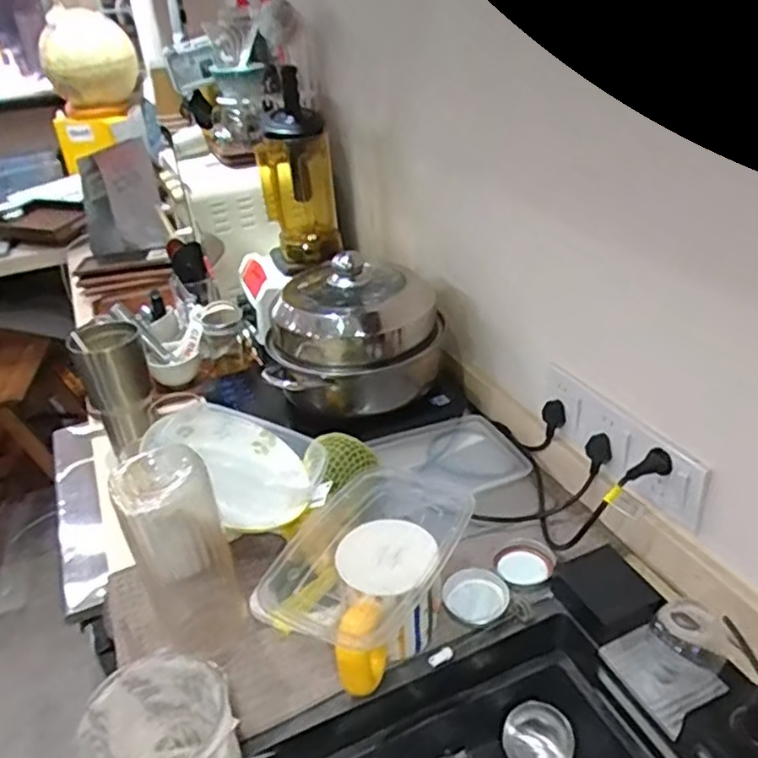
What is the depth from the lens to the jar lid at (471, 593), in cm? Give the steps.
Edge pixels: (441, 597), (510, 597)
Real span across the line of sight ≈ 7.3 cm
Span in the image = 510 − 441 = 69 px
Focal length ≈ 670 px
Distance from the camera = focal length × real span ÷ span in the image = 670 × 7.3 ÷ 69 = 70.9 cm
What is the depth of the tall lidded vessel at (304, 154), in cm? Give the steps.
Edge pixels: (282, 66), (320, 263)
Real span across the line of sight ≈ 33.2 cm
Span in the image = √((320 − 282)² + (263 − 66)²) = 201 px
Distance from the camera = focal length × real span ÷ span in the image = 670 × 33.2 ÷ 201 = 110.7 cm
